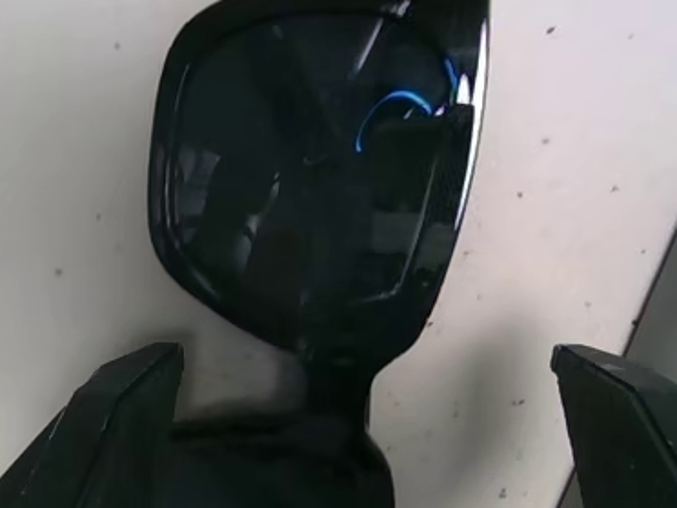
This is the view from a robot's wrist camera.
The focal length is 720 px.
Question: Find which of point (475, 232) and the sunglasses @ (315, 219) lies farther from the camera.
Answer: Point (475, 232).

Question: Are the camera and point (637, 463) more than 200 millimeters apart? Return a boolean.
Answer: False

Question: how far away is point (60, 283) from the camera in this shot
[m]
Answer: 0.128 meters.

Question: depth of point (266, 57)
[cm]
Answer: 11.7 centimeters.

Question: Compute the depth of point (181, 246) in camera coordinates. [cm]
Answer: 12.5 centimeters.

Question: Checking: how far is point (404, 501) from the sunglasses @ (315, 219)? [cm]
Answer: 7.9 centimeters.

